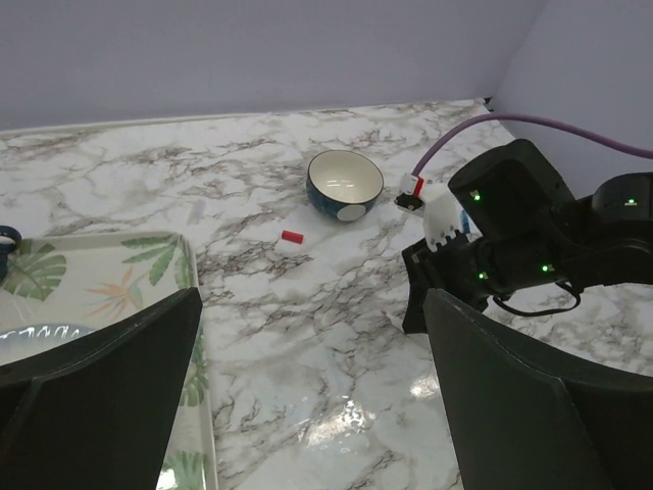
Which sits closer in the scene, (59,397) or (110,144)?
(59,397)

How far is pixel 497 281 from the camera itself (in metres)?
0.363

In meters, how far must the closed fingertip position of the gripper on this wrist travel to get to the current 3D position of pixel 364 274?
0.416

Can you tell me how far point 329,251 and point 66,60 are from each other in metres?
0.459

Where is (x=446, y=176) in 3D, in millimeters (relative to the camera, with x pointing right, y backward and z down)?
(215, -733, -135)

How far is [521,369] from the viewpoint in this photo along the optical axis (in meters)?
0.077

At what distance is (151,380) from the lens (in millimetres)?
110

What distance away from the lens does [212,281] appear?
506 mm

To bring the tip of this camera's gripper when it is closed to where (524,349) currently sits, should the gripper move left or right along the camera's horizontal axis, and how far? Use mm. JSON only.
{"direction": "right", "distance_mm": 50}

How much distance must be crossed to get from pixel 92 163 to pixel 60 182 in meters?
0.052

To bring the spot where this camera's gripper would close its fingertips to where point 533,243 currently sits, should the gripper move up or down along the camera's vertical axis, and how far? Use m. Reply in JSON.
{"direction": "up", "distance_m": 0.024}

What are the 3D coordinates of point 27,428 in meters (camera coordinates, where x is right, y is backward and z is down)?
(-0.050, -0.065, 0.029)

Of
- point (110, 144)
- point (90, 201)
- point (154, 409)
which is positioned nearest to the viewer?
point (154, 409)

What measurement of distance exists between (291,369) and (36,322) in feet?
0.920

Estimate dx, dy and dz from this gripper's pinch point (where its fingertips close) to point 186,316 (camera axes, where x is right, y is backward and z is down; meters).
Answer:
(-0.043, 0.012, 0.004)

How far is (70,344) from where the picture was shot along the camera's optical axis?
0.308ft

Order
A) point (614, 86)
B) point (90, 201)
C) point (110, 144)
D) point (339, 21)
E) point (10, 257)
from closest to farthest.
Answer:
point (10, 257) → point (90, 201) → point (110, 144) → point (339, 21) → point (614, 86)

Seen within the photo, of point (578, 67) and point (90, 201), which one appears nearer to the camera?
point (90, 201)

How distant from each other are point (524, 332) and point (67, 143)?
726 mm

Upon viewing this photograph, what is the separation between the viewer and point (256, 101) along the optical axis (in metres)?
0.726

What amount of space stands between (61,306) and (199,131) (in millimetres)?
361

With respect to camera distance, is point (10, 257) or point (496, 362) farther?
point (10, 257)

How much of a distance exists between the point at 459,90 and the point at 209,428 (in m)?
0.848

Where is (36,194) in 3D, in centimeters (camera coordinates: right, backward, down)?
(-39.5, -53.3, -7.5)

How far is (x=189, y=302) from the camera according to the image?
0.139 meters

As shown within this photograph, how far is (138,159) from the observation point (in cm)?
60.7

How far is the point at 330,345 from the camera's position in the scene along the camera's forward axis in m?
0.486
